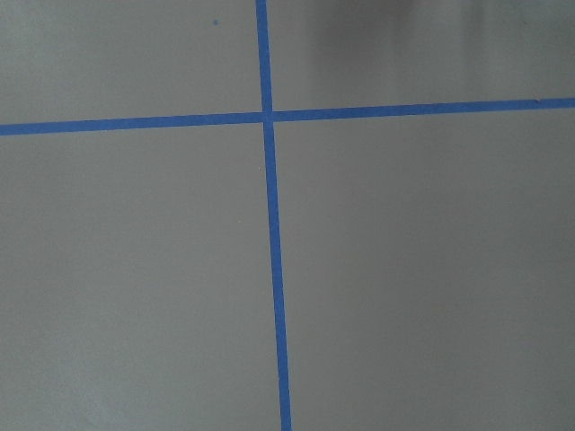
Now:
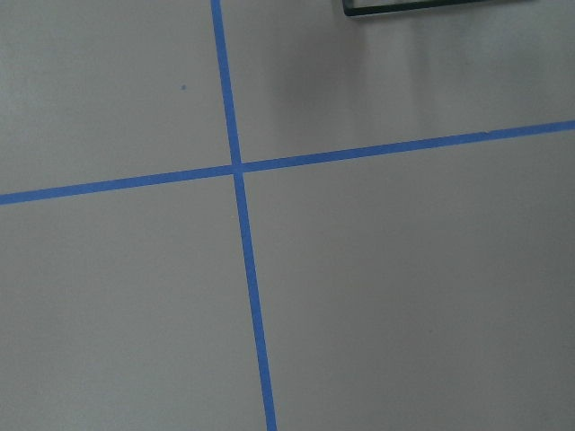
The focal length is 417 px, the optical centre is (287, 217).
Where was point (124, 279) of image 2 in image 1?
[140, 225]
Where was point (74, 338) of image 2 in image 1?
[83, 283]
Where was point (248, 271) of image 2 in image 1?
[271, 227]
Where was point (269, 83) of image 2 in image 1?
[309, 25]
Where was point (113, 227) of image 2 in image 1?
[131, 169]
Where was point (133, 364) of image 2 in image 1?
[144, 313]
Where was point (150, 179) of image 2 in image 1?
[173, 120]
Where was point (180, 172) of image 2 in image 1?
[206, 116]
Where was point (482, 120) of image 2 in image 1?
[534, 87]
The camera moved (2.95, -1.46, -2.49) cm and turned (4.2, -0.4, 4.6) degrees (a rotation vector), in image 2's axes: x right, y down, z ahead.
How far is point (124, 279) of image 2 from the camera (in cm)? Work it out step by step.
Match in image 1: (140, 225)
Lens distortion: small
Corrected for the turn = (140, 225) rotated by (-4.2, 0.4, -4.6) degrees = (145, 267)
Parallax in x = 145 − 124 = 21 px
Pixels from centre = 145 − 287 = -142 px
Depth = (focal length × move right − pixels from centre × move ahead) / parallax = (417 × 2.95 − (-142) × (-2.49)) / 21 = (1230.15 − 353.58) / 21 = 876.57 / 21 = 41.7 cm
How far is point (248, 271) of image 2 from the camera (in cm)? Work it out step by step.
Match in image 1: (271, 227)
Lens distortion: small
Corrected for the turn = (271, 227) rotated by (-4.2, 0.4, -4.6) degrees = (276, 259)
Parallax in x = 276 − 248 = 28 px
Pixels from centre = 276 − 287 = -11 px
Depth = (focal length × move right − pixels from centre × move ahead) / parallax = (417 × 2.95 − (-11) × (-2.49)) / 28 = (1230.15 − 27.39) / 28 = 1202.76 / 28 = 43.0 cm
